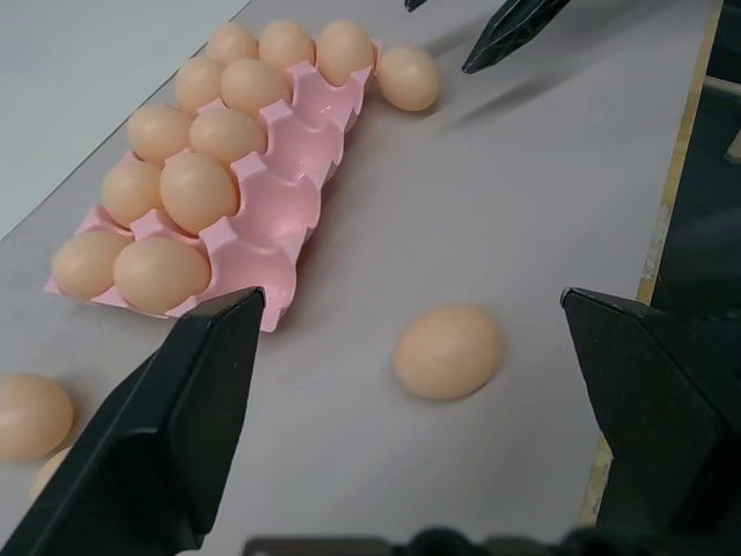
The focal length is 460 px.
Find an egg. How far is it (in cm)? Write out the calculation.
Location: (448, 352)
Edges: (399, 377), (498, 327)
Size in the image = √((498 - 399)² + (377 - 327)²) = 111 px
Actual size ≈ 4.6 cm
Depth = focal length · actual size / size in the image = 460 · 4.6 / 111 = 19.1 cm
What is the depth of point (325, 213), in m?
0.269
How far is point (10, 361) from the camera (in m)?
0.248
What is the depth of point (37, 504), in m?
0.052
